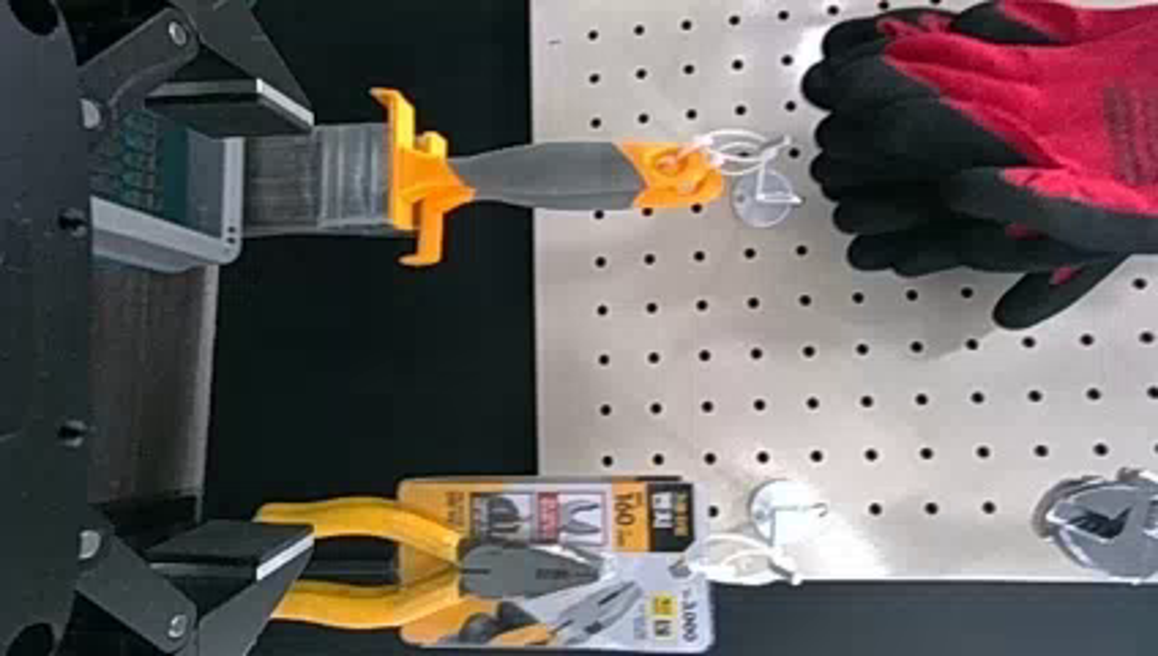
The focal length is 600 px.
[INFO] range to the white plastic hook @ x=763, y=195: 34.3 cm
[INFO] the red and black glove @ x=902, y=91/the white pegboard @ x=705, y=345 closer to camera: the red and black glove
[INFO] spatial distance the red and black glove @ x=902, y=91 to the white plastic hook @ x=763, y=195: 12.2 cm
